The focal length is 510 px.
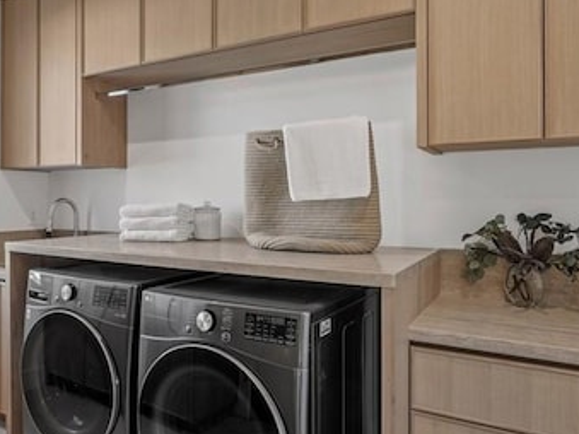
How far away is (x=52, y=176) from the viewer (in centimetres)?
319

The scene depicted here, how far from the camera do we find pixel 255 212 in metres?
2.07

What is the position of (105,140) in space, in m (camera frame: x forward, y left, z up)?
(2.71, 1.03, 0.42)

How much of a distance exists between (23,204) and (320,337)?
2427mm

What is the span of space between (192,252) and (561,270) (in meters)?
1.27

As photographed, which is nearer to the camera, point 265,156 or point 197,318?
point 197,318

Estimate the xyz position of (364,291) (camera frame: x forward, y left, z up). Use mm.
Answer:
(1760, -247, -254)

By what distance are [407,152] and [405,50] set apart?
0.41 m

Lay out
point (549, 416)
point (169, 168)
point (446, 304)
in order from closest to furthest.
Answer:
point (549, 416) < point (446, 304) < point (169, 168)

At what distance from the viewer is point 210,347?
1519mm

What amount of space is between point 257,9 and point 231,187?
846 millimetres

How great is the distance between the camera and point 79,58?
8.35ft

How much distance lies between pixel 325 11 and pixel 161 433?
1594mm

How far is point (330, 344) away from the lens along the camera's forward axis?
1.48 metres

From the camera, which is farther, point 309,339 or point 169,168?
point 169,168

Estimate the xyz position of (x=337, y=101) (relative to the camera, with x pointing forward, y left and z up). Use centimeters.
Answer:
(224, -20, 50)

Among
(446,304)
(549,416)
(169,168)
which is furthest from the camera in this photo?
(169,168)

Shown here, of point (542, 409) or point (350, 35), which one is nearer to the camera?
point (542, 409)

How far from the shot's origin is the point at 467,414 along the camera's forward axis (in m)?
1.42

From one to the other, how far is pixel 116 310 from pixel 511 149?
1535mm

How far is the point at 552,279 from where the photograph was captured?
6.15 feet

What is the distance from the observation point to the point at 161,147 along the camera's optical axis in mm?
2709

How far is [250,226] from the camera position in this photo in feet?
6.82
